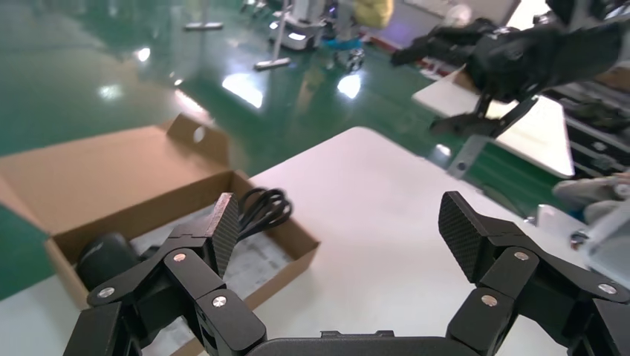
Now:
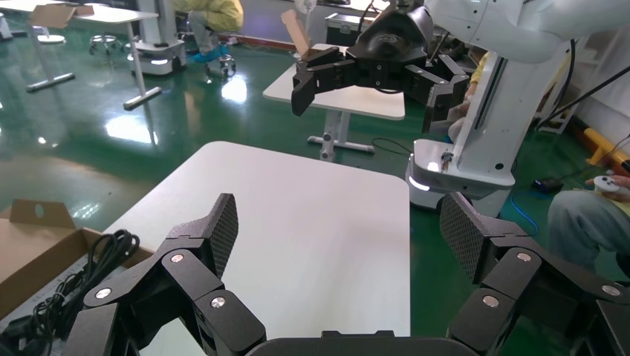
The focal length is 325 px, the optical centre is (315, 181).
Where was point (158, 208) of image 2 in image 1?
[300, 177]
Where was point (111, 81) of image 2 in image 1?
[249, 41]
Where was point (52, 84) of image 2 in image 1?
[203, 28]
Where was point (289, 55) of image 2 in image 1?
[415, 69]
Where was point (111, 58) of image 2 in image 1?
[254, 22]
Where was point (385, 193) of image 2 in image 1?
hidden
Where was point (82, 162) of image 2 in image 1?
[203, 104]
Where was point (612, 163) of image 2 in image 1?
out of view
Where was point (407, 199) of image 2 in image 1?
hidden
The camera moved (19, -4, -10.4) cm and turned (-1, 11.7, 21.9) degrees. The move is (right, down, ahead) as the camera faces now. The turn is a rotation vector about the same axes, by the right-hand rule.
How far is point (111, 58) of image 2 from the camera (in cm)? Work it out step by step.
Match in image 1: (254, 22)
Lens distortion: small
Corrected for the turn = (254, 22) rotated by (1, -11.7, -21.9) degrees = (119, 52)
Shift in x = 119 - 111 = 8 px, too small to triangulate
Depth by eye ≈ 418.5 cm
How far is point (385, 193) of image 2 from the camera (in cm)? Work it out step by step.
Match in image 1: hidden, so can't triangulate
Depth by eye ≈ 81.7 cm
